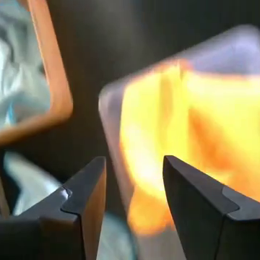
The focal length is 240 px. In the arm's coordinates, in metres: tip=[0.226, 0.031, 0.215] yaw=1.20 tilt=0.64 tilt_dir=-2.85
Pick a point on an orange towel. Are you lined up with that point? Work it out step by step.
Orange towel: at (249, 137)
Spot straight below the gripper: (197, 163)
Error right in the picture ≈ 0.053 m
Error up in the picture ≈ 0.022 m
Picture right, in the arm's axes = (cos(yaw), sin(yaw)) = (cos(1.20), sin(1.20)) = (0.362, 0.932)
Picture up, in the arm's axes = (-sin(yaw), cos(yaw)) = (-0.932, 0.362)
Move = error right × picture right + error up × picture up = 0.053 × (0.362, 0.932) + 0.022 × (-0.932, 0.362) = (-0.001, 0.057) m
Goal = tip + move = (0.226, 0.031) + (-0.001, 0.057) = (0.225, 0.088) m
Length of the move = √((-0.001)² + 0.057²) = 0.057 m
Lined up (within 0.02 m)? 0.057 ≥ 0.02, so no
